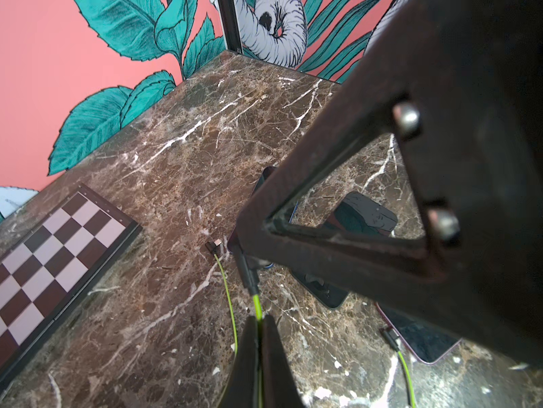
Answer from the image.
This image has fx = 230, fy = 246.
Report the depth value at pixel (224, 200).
0.362 m

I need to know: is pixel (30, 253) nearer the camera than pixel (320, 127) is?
no

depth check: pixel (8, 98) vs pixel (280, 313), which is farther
pixel (8, 98)

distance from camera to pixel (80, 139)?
0.458 m

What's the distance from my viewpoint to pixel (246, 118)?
0.457 m

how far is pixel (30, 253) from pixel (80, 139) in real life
0.251 m

